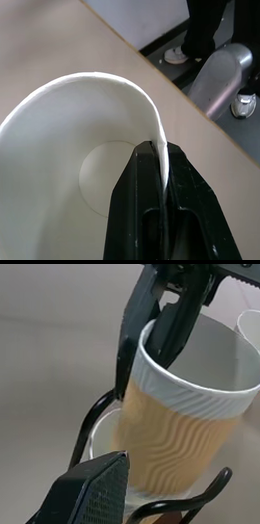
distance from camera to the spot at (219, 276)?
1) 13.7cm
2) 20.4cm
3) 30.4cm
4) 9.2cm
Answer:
2) 20.4cm
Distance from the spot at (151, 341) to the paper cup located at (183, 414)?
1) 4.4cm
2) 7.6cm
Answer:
1) 4.4cm
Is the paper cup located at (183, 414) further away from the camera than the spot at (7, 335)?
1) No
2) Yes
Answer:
1) No
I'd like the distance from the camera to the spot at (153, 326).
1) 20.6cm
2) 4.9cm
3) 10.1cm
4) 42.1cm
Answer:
1) 20.6cm
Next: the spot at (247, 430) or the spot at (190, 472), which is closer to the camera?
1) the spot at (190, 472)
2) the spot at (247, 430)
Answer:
1) the spot at (190, 472)
